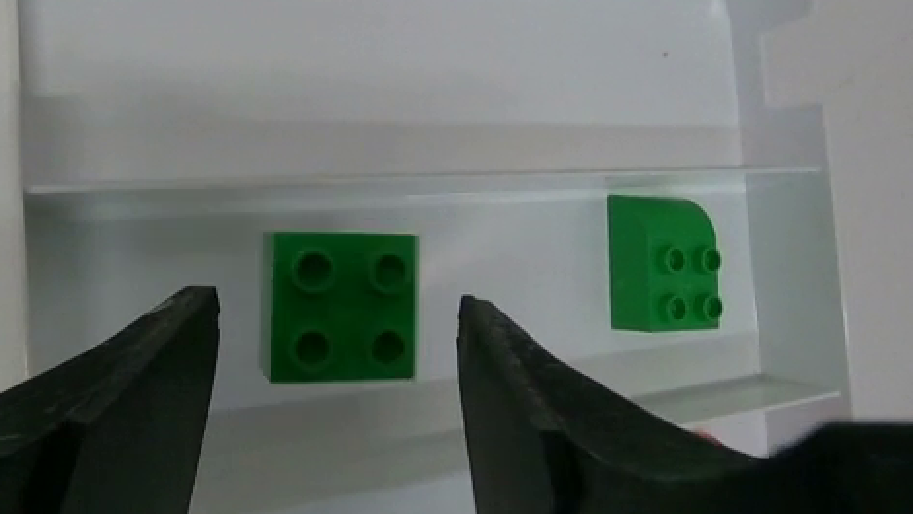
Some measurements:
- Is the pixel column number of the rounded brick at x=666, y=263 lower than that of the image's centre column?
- No
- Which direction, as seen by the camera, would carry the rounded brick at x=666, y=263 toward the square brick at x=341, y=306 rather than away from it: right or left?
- Left
